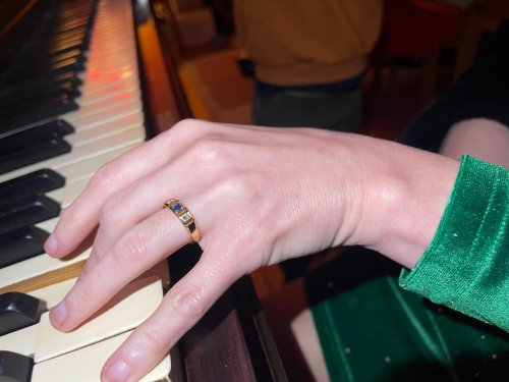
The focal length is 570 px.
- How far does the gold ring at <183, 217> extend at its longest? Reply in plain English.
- I'd put the gold ring at <183, 217> at 1.8 cm.
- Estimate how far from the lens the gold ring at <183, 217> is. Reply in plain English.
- Depth: 20.7 cm.
